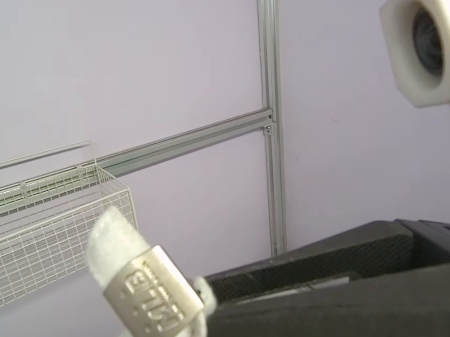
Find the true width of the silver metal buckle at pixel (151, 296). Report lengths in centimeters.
Roughly 1.9 cm
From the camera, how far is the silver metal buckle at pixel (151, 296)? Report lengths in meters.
Roughly 0.093 m
